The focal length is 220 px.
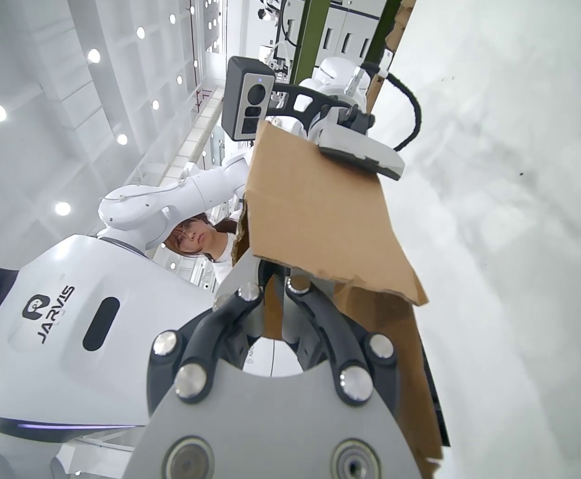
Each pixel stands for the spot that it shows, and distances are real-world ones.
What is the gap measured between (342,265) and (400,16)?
99.8 centimetres

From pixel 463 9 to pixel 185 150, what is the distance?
6.473m

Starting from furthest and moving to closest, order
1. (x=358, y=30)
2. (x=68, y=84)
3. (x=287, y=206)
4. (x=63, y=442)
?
(x=68, y=84)
(x=358, y=30)
(x=63, y=442)
(x=287, y=206)

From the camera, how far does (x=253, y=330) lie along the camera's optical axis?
0.084m

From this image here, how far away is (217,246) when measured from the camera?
87.1cm

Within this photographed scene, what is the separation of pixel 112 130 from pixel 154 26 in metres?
2.430

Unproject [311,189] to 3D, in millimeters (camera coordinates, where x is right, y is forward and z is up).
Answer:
(10, 111, 25)

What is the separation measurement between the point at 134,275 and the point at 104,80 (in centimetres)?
534.7

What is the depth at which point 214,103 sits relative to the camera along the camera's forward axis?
611.9 cm

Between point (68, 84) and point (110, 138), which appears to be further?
point (110, 138)

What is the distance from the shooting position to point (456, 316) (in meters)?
0.268

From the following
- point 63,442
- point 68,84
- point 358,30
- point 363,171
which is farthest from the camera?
point 68,84

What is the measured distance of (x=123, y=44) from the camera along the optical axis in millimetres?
3443

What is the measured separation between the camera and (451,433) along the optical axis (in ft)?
0.821

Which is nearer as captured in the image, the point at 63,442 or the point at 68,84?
the point at 63,442

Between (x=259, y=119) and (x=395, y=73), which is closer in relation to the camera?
(x=259, y=119)

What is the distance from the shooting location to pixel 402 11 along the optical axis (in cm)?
64.3

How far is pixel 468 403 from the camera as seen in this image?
0.236 meters

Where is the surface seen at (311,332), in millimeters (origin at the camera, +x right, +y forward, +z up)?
(7, 78, -33)

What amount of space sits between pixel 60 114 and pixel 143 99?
1.640 metres

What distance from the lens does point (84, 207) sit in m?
3.685

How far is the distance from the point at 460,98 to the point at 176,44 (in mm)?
7067

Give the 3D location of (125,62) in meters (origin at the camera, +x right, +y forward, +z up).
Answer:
(-3.099, 3.595, 3.318)
